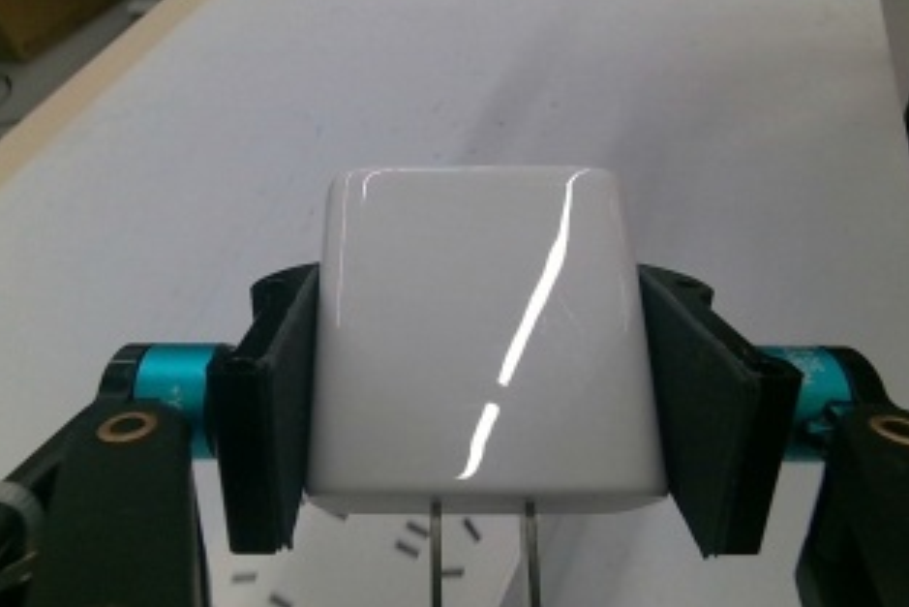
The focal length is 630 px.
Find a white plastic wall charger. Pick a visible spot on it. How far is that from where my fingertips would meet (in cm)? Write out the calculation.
Where the fingertips would meet: pixel (475, 344), depth ≈ 11.2 cm
White plastic wall charger: pixel (483, 416), depth ≈ 9.0 cm
Ahead = object depth − fingertip depth = 9.0 − 11.2 = -2.2 cm
Right of the fingertips ≈ -0.1 cm
Down from the fingertips ≈ 0.9 cm
Straight-line distance = √(ahead² + right² + down²) = √((-2.2)² + (-0.1)² + 0.9²) = 2.4 cm
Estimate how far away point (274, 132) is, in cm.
41.1
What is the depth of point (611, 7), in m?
0.46
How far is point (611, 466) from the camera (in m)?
0.09
